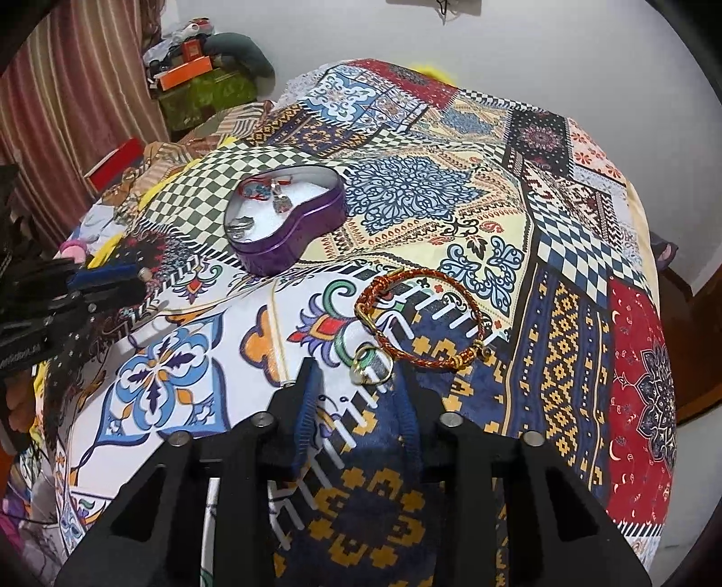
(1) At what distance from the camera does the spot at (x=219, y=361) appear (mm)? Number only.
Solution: 124
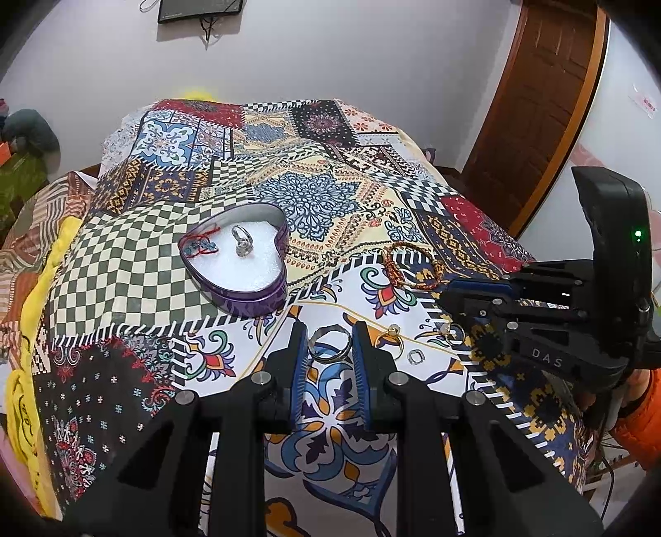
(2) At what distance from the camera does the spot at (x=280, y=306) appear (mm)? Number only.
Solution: 203
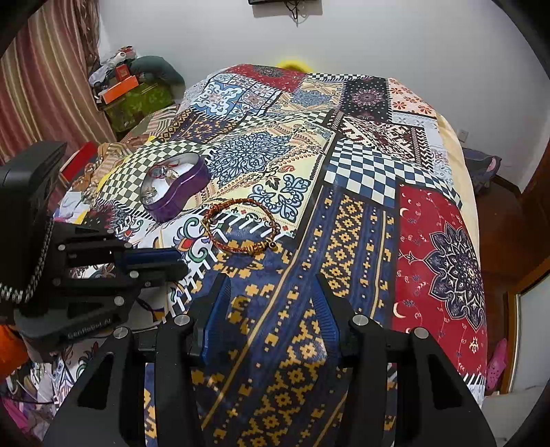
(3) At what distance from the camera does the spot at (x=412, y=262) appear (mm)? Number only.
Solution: 158
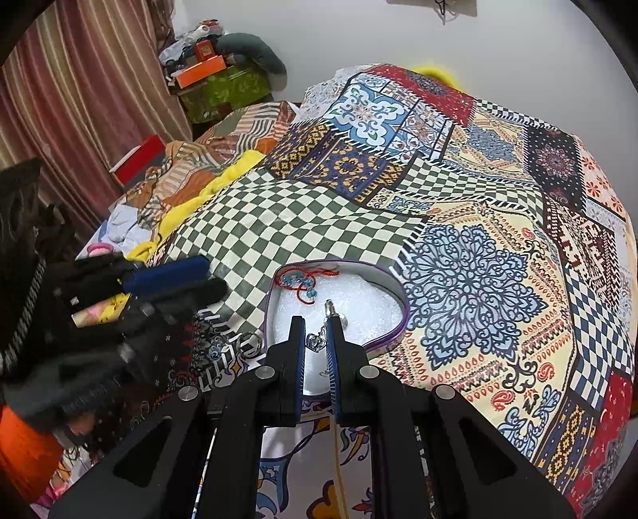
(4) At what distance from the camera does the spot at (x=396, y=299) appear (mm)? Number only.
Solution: 155
